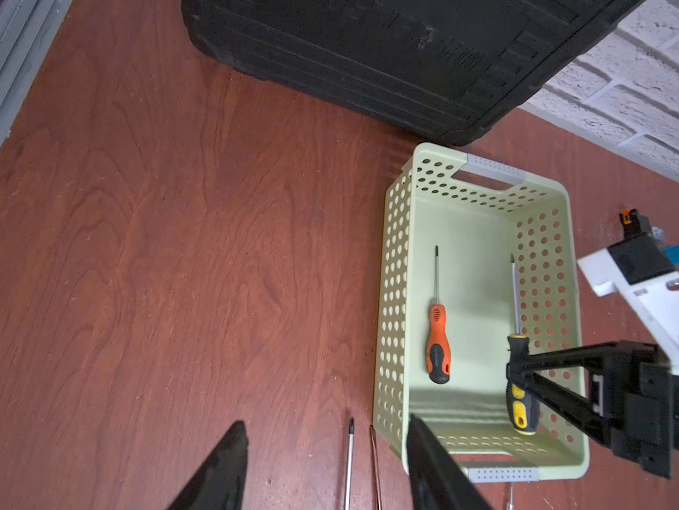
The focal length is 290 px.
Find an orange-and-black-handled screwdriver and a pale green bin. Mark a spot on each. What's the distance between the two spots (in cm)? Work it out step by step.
Orange-and-black-handled screwdriver: at (438, 356), depth ≈ 33.1 cm
Pale green bin: at (482, 224), depth ≈ 41.0 cm
Difference in the image plane ≈ 17.4 cm
Depth difference = 41.0 - 33.1 = 7.9 cm
Distance = √(difference in the image plane² + depth difference²) = √(17.4² + 7.9²) = 19.1 cm
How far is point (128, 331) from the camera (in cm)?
28.0
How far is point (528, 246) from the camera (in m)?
0.387
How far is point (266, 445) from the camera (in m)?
0.292
